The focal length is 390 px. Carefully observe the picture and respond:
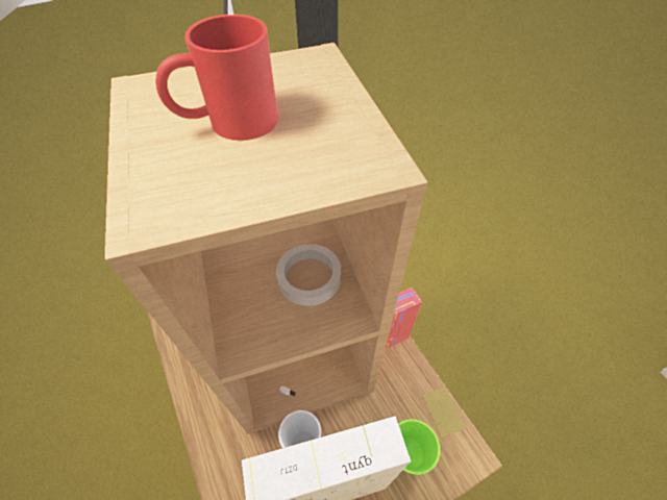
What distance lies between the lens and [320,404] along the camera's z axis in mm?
787

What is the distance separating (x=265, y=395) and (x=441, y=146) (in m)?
1.927

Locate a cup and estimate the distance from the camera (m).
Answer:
(419,446), 0.753 m

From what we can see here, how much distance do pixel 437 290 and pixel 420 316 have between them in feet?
0.511

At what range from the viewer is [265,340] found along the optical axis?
1.846 ft

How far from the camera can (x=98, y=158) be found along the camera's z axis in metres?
2.256

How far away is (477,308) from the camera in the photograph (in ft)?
5.454

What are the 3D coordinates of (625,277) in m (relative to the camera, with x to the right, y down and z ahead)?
(1.313, 0.124, 1.753)

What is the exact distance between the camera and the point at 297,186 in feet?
1.114

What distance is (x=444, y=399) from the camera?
0.808 metres

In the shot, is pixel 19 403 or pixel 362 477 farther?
pixel 19 403

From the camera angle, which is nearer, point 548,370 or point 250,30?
point 250,30

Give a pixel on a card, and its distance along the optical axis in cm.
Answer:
[444, 411], 79.3 cm

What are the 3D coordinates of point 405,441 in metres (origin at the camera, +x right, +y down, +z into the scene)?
(0.141, 0.371, 0.758)

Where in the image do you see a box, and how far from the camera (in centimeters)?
[329, 466], 46.7 centimeters

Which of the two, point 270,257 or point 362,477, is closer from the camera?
point 362,477

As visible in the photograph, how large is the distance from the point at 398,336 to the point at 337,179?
58.0 centimetres

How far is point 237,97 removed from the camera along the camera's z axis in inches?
13.44

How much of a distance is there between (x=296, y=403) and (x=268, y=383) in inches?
2.86

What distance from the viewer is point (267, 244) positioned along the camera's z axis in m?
0.667
